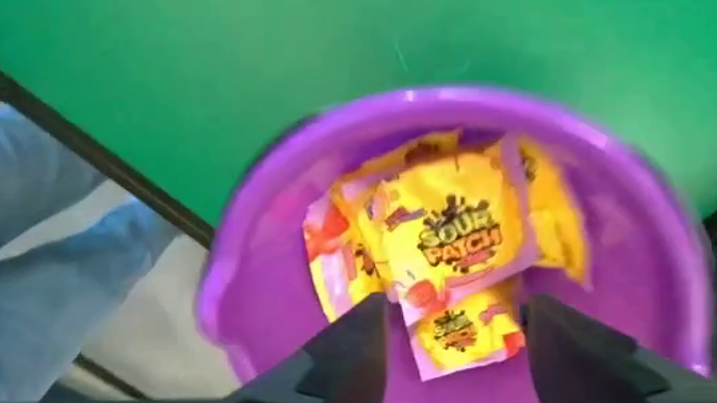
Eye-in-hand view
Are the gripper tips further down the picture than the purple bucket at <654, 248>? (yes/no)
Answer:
Yes
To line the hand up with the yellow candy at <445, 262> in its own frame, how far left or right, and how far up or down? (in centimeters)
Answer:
Right: 0.1 cm, down: 2.9 cm
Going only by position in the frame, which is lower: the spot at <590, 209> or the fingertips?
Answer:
The fingertips
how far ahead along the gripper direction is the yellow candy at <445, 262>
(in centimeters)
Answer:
9.3 cm
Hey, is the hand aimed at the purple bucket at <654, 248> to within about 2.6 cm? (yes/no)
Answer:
No
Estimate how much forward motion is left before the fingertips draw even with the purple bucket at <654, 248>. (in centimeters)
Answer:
2.9 cm
